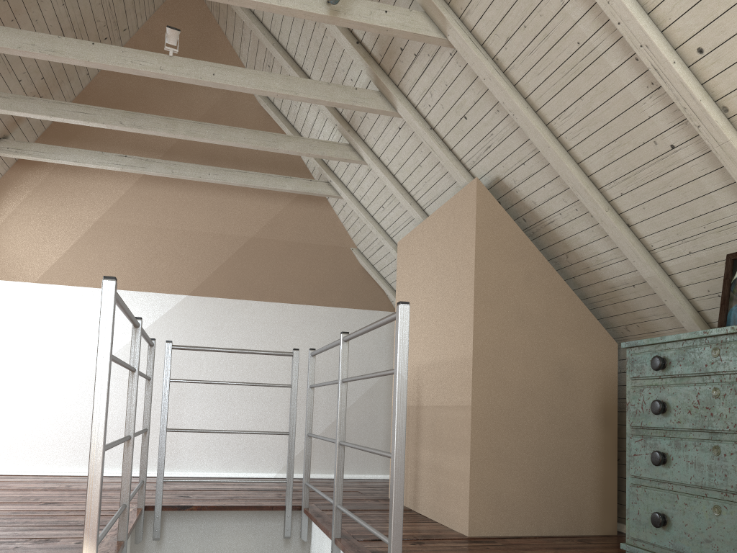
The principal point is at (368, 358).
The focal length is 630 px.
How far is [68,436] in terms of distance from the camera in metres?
4.30

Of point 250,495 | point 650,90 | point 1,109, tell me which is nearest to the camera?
point 650,90

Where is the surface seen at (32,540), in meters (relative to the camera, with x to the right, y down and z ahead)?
(-1.20, 0.65, 2.27)

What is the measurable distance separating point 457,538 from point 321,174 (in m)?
2.59

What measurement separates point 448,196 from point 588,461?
145cm

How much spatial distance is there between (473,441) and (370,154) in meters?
1.69

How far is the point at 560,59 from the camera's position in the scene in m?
2.07

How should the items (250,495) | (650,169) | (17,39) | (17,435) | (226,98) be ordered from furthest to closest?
1. (17,435)
2. (226,98)
3. (250,495)
4. (17,39)
5. (650,169)

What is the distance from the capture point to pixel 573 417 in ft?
9.18

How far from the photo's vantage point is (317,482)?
4.42 meters

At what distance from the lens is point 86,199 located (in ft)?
13.4

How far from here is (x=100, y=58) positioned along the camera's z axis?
2.58 m

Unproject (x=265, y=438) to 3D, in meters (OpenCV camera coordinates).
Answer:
(-0.75, 0.58, 4.64)

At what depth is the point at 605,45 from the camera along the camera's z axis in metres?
1.91

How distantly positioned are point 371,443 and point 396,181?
2.14 meters

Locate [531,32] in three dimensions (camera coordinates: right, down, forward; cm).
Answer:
(53, -107, 208)

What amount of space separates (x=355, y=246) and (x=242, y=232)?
2.66ft

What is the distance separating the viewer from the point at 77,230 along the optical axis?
165 inches

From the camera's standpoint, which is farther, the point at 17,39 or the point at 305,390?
the point at 305,390

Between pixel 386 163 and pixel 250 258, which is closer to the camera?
pixel 386 163

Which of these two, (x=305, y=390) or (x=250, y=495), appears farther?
(x=305, y=390)

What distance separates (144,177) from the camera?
13.4 feet

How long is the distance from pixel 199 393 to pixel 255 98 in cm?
203
